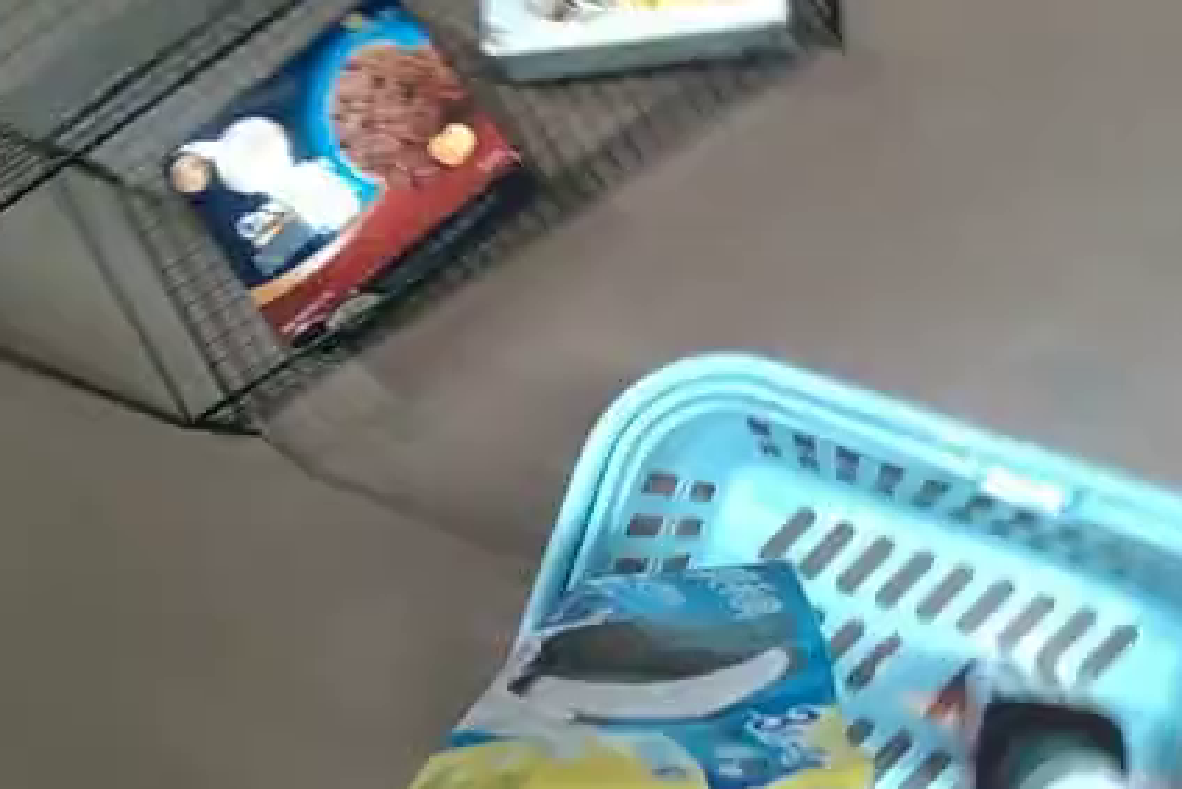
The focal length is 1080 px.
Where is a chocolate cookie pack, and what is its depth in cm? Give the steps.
Position in the image: (347, 171)
Edges: (232, 260), (461, 82)
Span in pixels = √((461 - 232)² + (260 - 82)²) = 290 px
Actual span ≈ 15.1 cm
Distance from the camera = focal length × actual span / span in pixels = 1080 × 15.1 / 290 = 56.2 cm
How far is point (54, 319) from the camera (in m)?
0.644
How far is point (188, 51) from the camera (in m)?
0.631
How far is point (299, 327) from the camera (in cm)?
55.5
